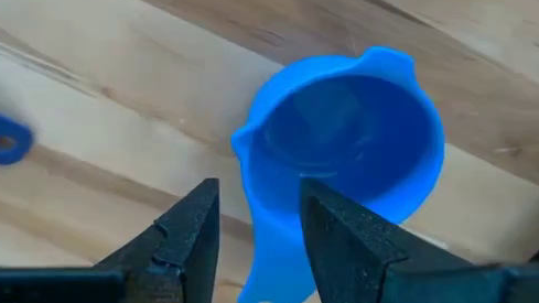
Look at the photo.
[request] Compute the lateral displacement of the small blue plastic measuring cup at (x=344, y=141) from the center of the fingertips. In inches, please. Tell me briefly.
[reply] From here, 1.8 in to the right.
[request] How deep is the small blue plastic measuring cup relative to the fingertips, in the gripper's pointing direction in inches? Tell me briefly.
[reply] The small blue plastic measuring cup: 2.6 in.
